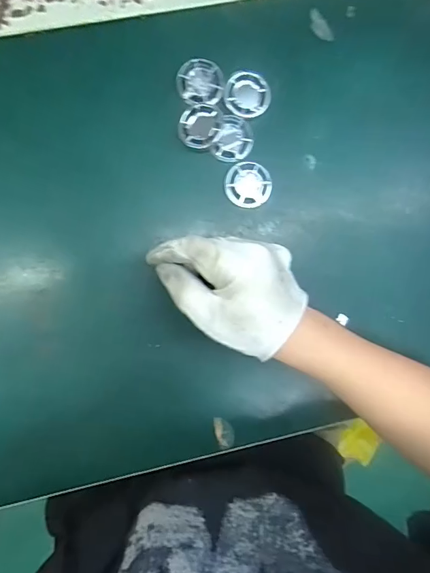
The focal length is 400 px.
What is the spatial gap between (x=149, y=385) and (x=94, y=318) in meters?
0.084

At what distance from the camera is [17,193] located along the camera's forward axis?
14.32 inches

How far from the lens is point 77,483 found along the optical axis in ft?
1.198

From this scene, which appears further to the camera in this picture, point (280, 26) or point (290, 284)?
point (280, 26)

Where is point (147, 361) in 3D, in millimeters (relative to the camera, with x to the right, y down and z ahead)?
(-66, 73, 395)

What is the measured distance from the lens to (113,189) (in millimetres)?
376

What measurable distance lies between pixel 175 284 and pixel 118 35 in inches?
9.08

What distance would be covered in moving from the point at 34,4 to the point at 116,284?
25.2cm

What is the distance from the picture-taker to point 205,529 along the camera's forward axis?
0.368 meters

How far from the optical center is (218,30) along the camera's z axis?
37.2 centimetres

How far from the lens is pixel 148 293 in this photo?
0.394 m

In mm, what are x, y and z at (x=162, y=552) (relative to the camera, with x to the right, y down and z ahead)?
(-43, 216, 328)

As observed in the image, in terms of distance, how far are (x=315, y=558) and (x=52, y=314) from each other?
1.035ft

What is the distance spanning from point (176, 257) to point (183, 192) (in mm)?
89

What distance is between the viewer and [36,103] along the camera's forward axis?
1.160 feet

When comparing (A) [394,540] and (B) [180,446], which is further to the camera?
(B) [180,446]

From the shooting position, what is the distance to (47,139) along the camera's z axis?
0.361m

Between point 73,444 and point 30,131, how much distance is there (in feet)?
0.932

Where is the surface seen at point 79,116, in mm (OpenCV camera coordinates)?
(-121, -152, 362)

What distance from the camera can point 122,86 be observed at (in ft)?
1.186

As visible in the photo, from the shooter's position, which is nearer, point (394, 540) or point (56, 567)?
point (394, 540)
